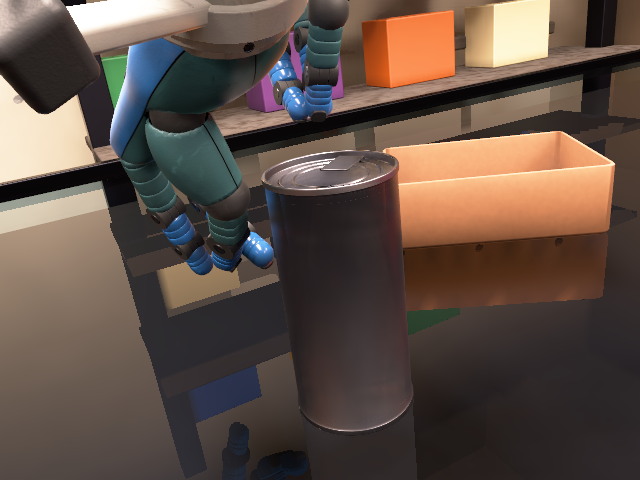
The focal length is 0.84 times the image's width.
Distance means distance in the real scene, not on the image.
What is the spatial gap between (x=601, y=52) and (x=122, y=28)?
7.715ft

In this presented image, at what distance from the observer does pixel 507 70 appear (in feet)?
6.32

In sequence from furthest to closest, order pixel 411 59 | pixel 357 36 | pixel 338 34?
pixel 357 36, pixel 411 59, pixel 338 34

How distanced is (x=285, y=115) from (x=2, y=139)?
1087 mm

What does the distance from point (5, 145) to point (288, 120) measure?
3.701 feet

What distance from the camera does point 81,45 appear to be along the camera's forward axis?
0.11 metres

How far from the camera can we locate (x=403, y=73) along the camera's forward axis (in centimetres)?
184.6

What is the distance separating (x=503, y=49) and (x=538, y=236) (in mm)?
1780

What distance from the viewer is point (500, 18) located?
77.33 inches

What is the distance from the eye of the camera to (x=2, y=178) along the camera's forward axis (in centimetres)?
197.2

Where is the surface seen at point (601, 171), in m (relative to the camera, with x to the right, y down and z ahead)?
(0.223, -0.054, 0.429)

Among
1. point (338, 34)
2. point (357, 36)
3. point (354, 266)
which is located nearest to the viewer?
point (354, 266)

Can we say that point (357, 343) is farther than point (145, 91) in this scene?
Yes

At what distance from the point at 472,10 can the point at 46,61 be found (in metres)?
2.18

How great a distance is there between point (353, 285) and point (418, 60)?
5.799 feet

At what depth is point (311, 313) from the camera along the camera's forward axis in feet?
0.82

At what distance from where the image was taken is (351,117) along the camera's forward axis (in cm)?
103.2

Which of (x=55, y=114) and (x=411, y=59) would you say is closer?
(x=411, y=59)

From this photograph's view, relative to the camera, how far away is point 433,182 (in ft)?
1.45

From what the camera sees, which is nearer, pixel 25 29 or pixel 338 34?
pixel 25 29

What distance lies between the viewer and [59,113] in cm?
199.5

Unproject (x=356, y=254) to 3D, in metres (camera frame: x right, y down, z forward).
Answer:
(0.016, 0.006, 0.235)

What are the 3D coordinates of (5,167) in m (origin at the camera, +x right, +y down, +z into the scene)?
(-1.139, -0.263, 1.966)
